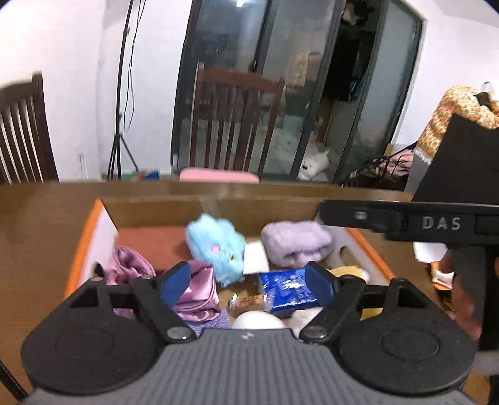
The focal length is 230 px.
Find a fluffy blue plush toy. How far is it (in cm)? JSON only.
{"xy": [214, 241], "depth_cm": 24.7}
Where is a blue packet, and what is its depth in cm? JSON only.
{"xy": [288, 286], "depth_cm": 25.2}
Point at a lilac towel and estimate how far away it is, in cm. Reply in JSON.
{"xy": [292, 245], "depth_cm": 29.8}
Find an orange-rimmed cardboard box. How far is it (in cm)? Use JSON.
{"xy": [111, 215], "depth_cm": 26.4}
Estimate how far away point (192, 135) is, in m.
1.010
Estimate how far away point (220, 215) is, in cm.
31.6
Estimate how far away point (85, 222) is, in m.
0.296
